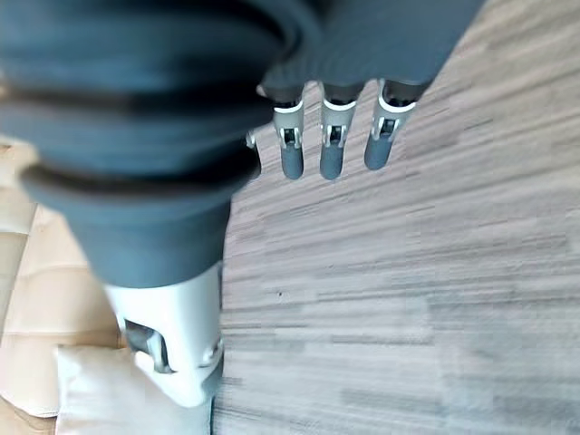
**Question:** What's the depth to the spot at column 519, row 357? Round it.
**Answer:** 0.48 m, roughly.

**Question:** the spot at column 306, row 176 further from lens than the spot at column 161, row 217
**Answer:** Yes.

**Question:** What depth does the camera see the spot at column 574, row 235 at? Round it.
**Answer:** Around 0.47 m.

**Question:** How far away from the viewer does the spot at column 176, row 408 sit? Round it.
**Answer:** Somewhere near 0.75 m.

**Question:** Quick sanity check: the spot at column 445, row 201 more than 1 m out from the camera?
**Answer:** No.

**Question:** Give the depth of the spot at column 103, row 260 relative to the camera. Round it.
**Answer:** Maybe 0.09 m.

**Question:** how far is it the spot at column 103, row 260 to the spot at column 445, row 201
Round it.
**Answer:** 0.66 m

